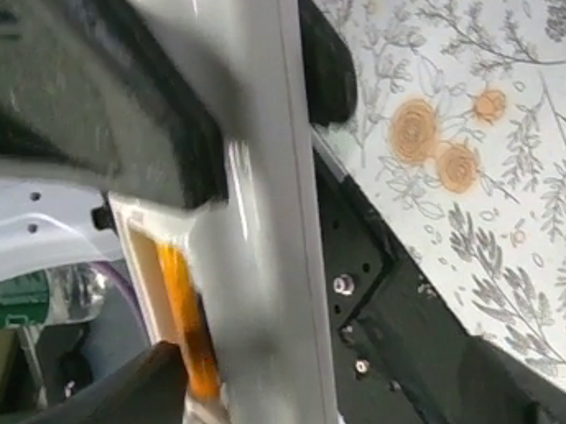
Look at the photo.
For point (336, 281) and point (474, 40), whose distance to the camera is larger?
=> Point (336, 281)
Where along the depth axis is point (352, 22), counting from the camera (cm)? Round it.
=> 47 cm
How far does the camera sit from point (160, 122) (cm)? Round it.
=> 9 cm
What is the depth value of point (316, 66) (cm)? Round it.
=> 11 cm
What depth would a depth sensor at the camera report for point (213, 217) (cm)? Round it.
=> 11 cm
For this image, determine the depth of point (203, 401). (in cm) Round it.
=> 15 cm
